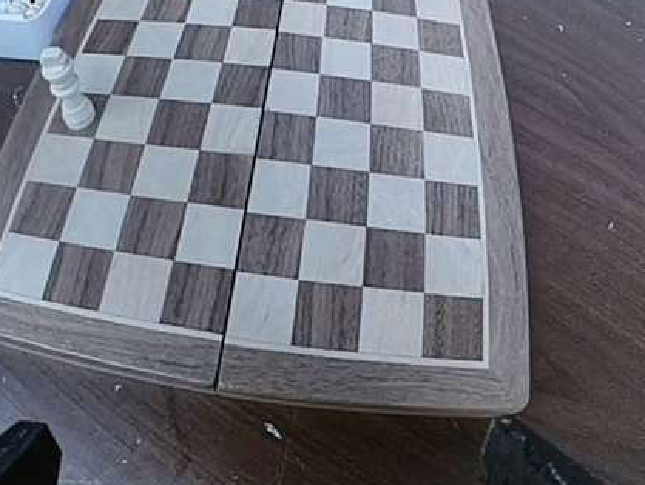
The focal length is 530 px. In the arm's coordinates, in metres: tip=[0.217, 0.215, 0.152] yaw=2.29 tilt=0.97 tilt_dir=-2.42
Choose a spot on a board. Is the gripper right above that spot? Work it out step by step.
Board: at (278, 220)
Spot straight below the gripper: (268, 463)
Offset right in the image ≈ 0.006 m
Offset up in the image ≈ 0.112 m
Image right, in the arm's axes = (cos(yaw), sin(yaw)) = (cos(2.29), sin(2.29)) = (-0.659, 0.752)
Image up, in the arm's axes = (-sin(yaw), cos(yaw)) = (-0.752, -0.659)
Move = offset right · image right + offset up · image up = 0.006 · (-0.659, 0.752) + 0.112 · (-0.752, -0.659) = (-0.088, -0.069) m
Target = tip + move = (0.217, 0.215) + (-0.088, -0.069) = (0.129, 0.146) m
Distance to move = √((-0.088)² + (-0.069)²) = 0.112 m
Lined up (within 0.02 m)? 0.112 ≥ 0.02, so no
